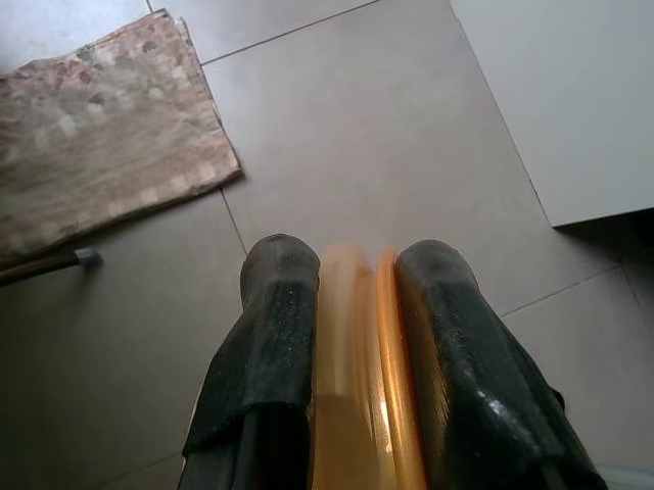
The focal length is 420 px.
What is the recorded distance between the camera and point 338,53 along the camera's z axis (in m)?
0.724

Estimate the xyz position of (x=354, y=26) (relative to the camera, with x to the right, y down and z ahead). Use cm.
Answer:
(4.7, -39.1, 72.7)

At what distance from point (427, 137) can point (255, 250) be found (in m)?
0.659

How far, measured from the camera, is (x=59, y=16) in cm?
71.3

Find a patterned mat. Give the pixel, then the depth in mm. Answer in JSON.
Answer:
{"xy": [103, 121], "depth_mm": 699}

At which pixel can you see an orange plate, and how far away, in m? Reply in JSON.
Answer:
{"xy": [358, 357], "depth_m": 0.079}

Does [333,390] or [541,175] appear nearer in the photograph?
[333,390]

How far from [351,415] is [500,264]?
698 mm

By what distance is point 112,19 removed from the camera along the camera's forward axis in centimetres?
71.5

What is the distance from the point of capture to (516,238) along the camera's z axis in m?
0.709

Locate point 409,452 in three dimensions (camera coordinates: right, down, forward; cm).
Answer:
(1.3, 3.4, 6.7)

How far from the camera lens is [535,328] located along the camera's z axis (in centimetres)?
70.6

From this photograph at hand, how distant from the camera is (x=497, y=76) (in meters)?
0.683

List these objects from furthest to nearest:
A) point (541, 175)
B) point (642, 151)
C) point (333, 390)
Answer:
point (541, 175) > point (642, 151) > point (333, 390)

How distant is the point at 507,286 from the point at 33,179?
81.9 centimetres

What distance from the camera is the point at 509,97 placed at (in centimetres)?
67.4

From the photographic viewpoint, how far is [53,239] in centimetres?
66.5

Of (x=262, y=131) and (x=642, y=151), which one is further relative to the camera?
(x=262, y=131)

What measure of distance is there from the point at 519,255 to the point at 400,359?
708 millimetres
